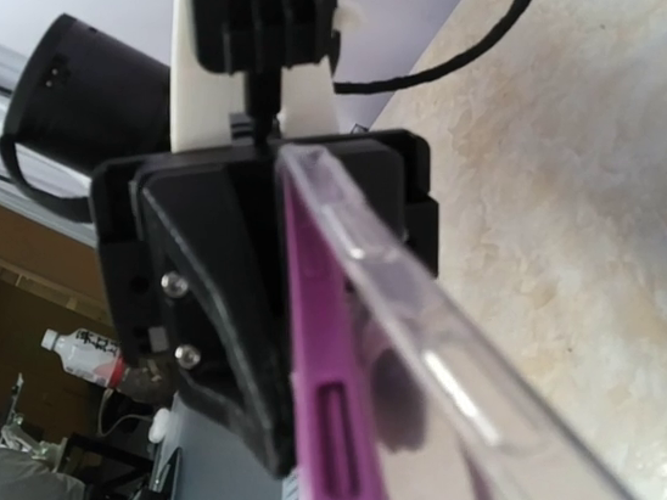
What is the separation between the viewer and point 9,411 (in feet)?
9.914

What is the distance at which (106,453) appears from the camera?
3.165m

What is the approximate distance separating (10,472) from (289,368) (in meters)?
2.891

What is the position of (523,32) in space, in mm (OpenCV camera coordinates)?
(140, -160, 430)

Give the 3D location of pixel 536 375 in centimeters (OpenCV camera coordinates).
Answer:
(9.4, 5.8, 27.8)

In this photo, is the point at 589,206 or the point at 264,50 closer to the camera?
the point at 264,50

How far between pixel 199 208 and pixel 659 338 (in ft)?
0.600

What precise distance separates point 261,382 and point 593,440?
0.578ft

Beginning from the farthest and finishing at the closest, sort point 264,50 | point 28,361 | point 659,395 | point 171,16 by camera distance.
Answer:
point 28,361 > point 171,16 > point 659,395 > point 264,50

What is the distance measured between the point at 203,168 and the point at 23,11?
1.963 feet

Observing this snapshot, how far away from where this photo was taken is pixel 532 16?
427 mm

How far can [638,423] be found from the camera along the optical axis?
21.5cm

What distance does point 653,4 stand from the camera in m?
0.304

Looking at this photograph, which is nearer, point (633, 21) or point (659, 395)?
point (659, 395)

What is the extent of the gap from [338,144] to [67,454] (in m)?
3.089

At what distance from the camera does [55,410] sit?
14.601 feet

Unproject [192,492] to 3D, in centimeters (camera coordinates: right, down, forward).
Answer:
(-15.8, 27.3, 66.5)

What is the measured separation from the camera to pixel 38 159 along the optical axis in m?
0.718

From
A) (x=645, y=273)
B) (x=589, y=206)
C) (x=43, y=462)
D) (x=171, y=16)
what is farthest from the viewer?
(x=43, y=462)

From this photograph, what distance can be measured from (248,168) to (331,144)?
0.103 feet

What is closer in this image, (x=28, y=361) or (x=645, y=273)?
(x=645, y=273)

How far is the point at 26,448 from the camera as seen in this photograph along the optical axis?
2.815m

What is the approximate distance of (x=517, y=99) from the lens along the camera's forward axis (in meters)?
0.399
